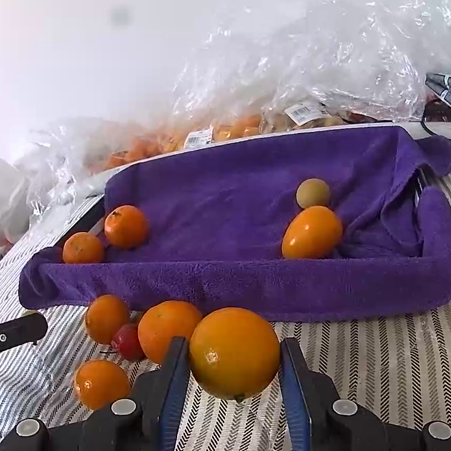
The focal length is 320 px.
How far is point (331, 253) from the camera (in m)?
0.196
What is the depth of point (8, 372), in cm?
21.9
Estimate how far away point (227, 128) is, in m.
0.412
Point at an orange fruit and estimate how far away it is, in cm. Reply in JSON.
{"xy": [234, 348], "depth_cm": 10.1}
